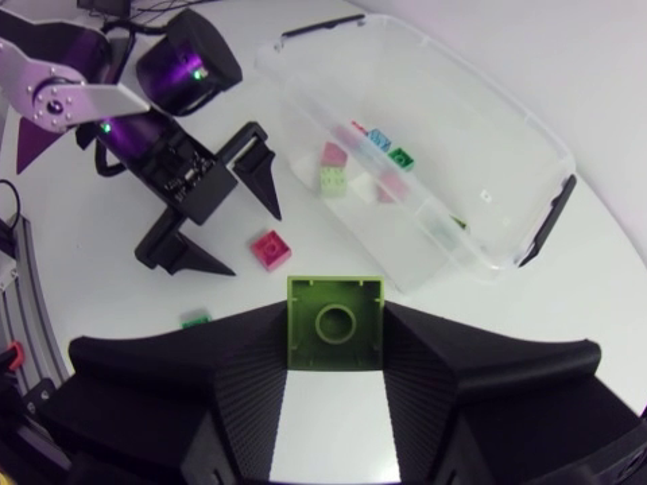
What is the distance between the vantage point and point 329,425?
0.900 feet

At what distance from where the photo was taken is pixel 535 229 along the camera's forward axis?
0.17 metres

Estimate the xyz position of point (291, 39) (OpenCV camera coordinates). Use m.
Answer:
(-0.033, -0.193, 0.246)

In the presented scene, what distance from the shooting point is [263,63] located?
0.755 feet

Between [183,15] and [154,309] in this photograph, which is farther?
[154,309]

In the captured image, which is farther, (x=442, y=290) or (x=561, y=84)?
(x=561, y=84)

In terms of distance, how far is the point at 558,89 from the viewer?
39.9 cm

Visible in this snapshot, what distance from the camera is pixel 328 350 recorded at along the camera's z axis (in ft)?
0.33

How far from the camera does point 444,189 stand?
37.3cm

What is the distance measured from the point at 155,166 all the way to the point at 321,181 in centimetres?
20.2

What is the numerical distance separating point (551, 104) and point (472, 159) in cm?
34.6

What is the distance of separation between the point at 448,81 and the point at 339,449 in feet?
1.34

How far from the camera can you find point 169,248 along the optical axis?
24.1 cm

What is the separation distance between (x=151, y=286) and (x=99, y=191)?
0.19m

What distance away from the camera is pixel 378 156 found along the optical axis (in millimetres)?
188

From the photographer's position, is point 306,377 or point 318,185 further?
point 318,185

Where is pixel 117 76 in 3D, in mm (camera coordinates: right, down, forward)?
(-155, -120, 164)

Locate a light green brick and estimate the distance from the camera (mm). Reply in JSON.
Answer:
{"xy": [333, 321], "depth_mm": 101}
